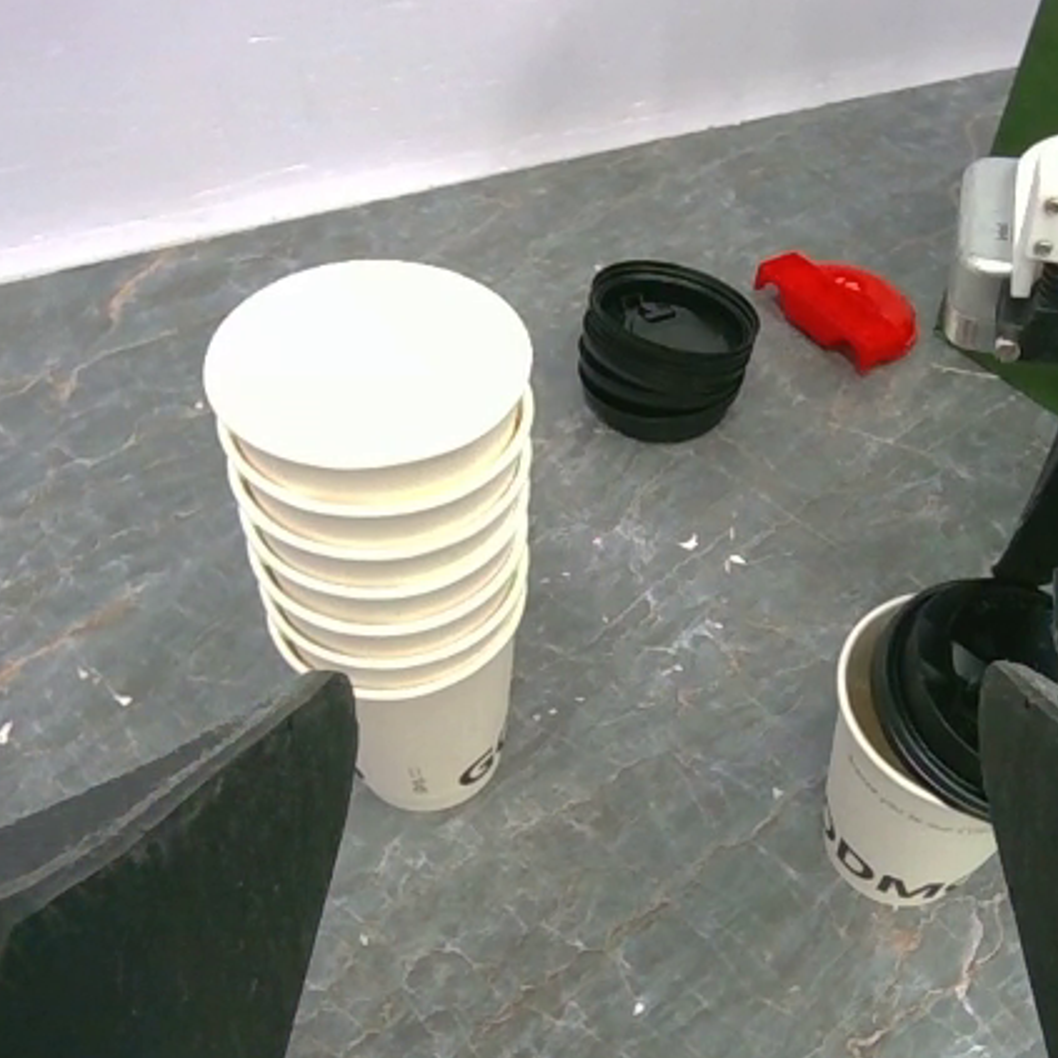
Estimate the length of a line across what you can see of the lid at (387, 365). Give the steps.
True span ≈ 8.7 cm
Opposite edges: (206, 365), (529, 365)
Apparent span = 529 - 206 = 323 px
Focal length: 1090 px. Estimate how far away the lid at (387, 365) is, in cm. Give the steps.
Depth = focal length * true span / apparent span = 1090 * 8.7 / 323 = 29.4 cm
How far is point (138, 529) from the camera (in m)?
0.525
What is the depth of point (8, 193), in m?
0.629
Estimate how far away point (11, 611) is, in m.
0.490
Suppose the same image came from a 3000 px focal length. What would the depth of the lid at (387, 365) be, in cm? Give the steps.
Depth = focal length * true span / apparent span = 3000 * 8.7 / 323 = 80.8 cm
